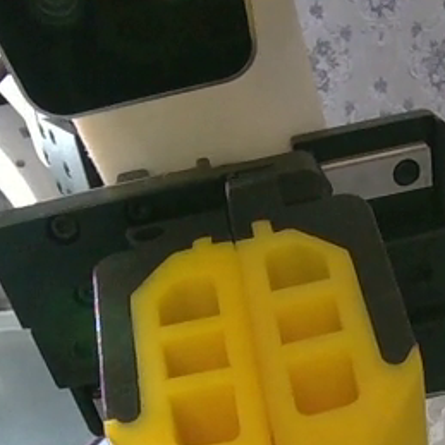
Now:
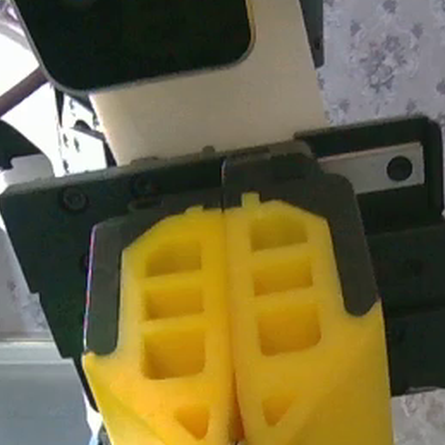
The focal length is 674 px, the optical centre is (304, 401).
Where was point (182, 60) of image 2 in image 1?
moved
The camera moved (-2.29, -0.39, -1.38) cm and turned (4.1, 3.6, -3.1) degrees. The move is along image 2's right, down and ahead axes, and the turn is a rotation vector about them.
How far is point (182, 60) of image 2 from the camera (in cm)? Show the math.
Same point in image 1: it moved, so can't triangulate
Depth by eye ≈ 13.1 cm
